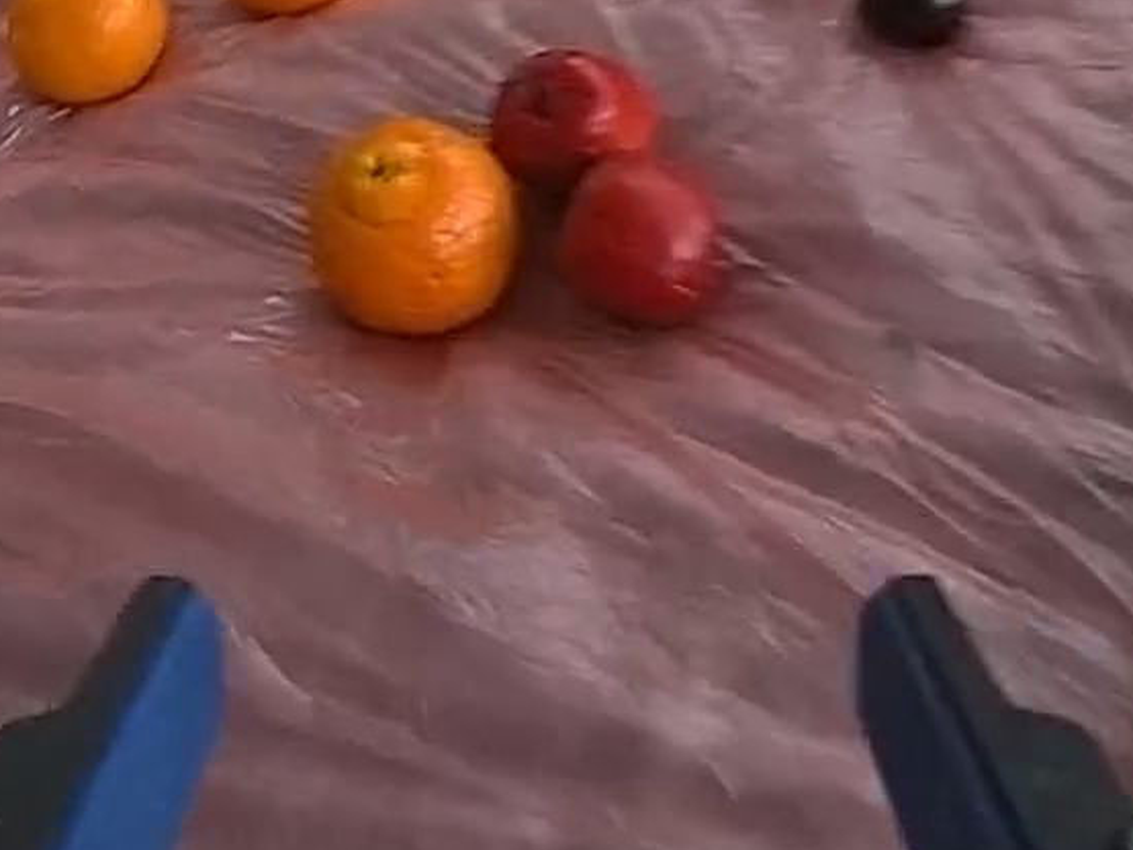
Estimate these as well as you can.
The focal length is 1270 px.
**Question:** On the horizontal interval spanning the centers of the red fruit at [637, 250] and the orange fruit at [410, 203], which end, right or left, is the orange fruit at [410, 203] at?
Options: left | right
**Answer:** left

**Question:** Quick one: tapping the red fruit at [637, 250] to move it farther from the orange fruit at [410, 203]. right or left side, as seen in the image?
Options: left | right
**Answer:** left

